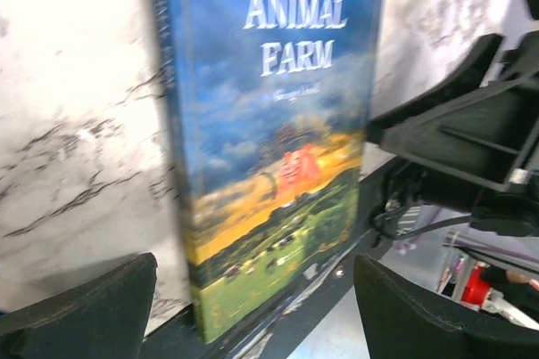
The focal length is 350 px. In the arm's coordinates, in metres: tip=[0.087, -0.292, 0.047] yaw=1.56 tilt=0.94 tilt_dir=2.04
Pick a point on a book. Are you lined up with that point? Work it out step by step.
Book: at (268, 77)
Spot straight below the gripper: (210, 240)
Error right in the image ≈ 0.039 m
Error up in the image ≈ 0.068 m
Image right, in the arm's axes = (cos(yaw), sin(yaw)) = (cos(1.56), sin(1.56)) = (0.011, 1.000)
Image up, in the arm's axes = (-sin(yaw), cos(yaw)) = (-1.000, 0.011)
Move = error right * image right + error up * image up = 0.039 * (0.011, 1.000) + 0.068 * (-1.000, 0.011) = (-0.068, 0.040) m
Goal = tip + move = (0.087, -0.292) + (-0.068, 0.040) = (0.019, -0.252) m
Length of the move = sqrt((-0.068)^2 + 0.040^2) = 0.079 m
Lined up (within 0.02 m)? 0.079 >= 0.02, so no
